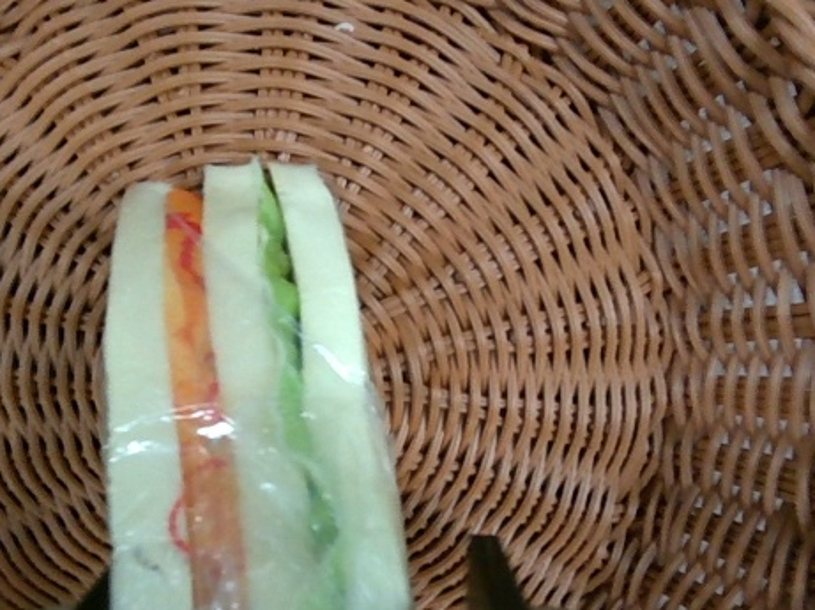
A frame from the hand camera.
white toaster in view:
NO
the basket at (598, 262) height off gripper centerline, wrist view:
69 millimeters up
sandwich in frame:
YES
